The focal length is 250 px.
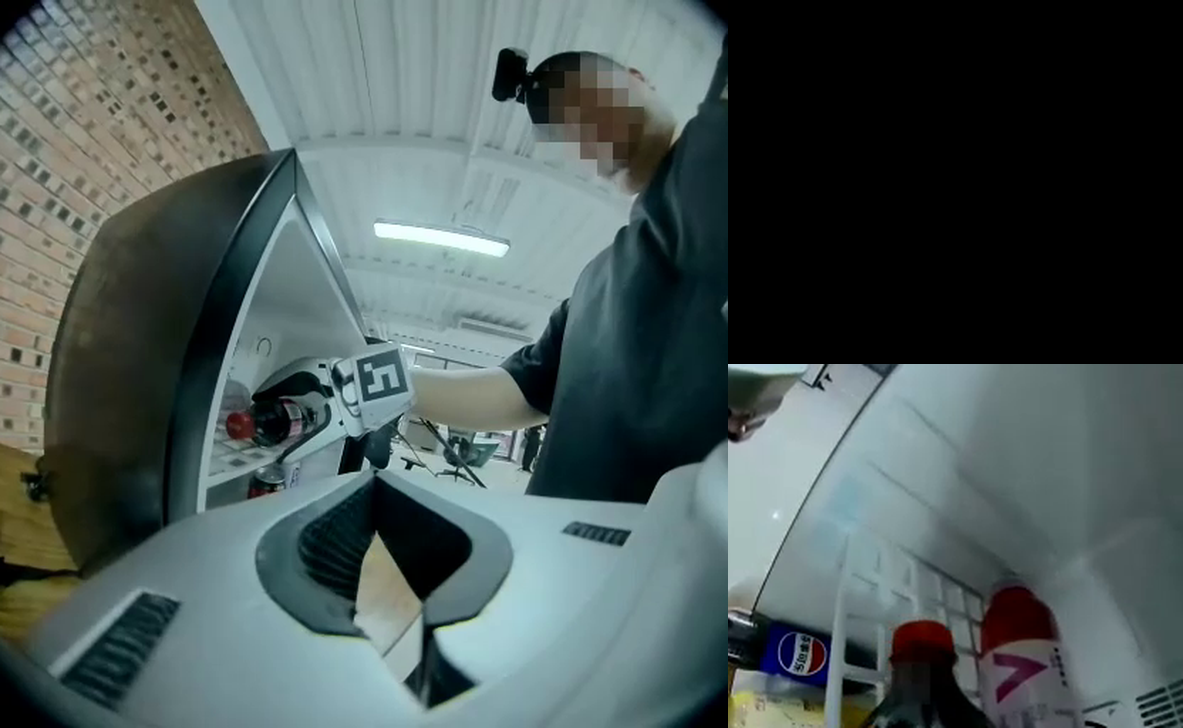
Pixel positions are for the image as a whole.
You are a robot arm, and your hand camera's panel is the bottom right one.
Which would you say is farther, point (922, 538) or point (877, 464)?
point (922, 538)

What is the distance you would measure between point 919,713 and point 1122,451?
22.7 cm

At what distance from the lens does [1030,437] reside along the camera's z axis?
179mm

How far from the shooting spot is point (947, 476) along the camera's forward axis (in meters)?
0.188

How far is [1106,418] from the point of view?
17.4 cm

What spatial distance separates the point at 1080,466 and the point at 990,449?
0.073 meters

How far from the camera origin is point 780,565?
0.213 m

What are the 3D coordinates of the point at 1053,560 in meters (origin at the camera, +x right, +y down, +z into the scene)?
(0.098, 0.011, 0.254)

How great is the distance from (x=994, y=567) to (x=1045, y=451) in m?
0.112

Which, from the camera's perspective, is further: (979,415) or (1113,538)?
(1113,538)

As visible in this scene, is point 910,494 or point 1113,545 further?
point 1113,545

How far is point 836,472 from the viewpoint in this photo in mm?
173

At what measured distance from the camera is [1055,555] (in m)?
0.250

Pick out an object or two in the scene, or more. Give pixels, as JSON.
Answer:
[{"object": "blue cola can", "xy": [792, 654]}, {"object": "pink label", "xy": [1029, 679]}, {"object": "yellow pack", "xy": [776, 722]}]

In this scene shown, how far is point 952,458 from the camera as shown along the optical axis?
0.182 meters

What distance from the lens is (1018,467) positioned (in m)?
0.192

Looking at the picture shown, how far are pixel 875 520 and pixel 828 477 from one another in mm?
48

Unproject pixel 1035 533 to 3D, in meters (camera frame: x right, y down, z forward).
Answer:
(0.071, -0.013, 0.232)
